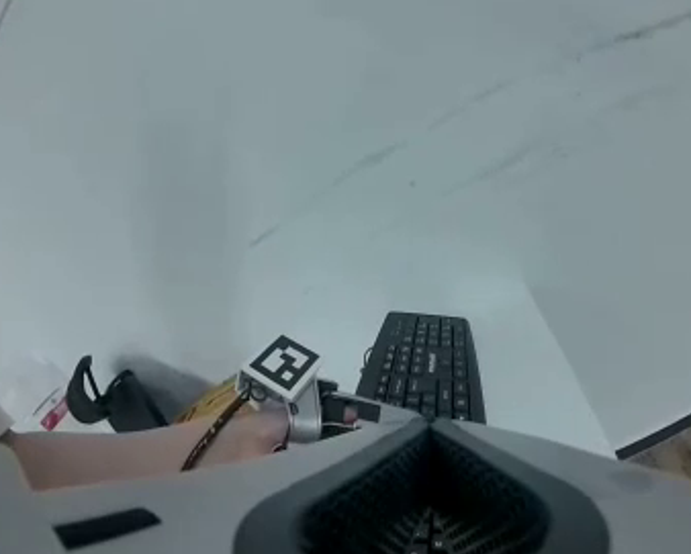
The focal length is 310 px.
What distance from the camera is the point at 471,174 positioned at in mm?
431

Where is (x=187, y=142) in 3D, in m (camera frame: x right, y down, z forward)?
(-0.289, -0.233, 0.523)

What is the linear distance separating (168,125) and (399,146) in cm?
41.5

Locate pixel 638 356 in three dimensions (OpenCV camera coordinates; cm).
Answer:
(62.1, 18.0, 46.2)

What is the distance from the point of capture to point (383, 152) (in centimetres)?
45.4

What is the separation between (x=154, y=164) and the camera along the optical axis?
0.557 metres

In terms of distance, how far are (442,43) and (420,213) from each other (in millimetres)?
259

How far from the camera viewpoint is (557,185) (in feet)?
1.296

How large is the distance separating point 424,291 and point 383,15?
449mm

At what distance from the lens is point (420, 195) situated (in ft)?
1.535

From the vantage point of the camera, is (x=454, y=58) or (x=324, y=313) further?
(x=324, y=313)

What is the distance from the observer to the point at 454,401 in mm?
313

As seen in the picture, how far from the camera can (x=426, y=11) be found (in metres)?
0.345

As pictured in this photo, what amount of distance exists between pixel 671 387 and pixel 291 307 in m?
0.923

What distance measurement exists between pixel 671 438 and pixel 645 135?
795 millimetres

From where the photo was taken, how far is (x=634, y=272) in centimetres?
40.4

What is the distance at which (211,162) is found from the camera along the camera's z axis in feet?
1.741

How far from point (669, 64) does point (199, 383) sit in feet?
4.026

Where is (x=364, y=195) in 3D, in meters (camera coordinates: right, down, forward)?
(0.028, -0.132, 0.493)

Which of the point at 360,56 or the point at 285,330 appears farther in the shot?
the point at 285,330

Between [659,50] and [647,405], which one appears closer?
[659,50]
